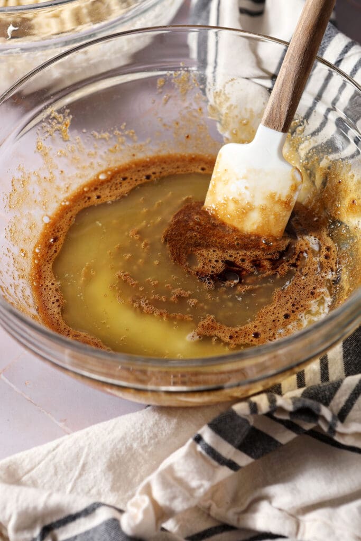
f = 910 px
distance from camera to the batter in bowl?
49.0 centimetres

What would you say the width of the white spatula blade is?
4.9 centimetres

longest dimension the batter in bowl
16.4 centimetres

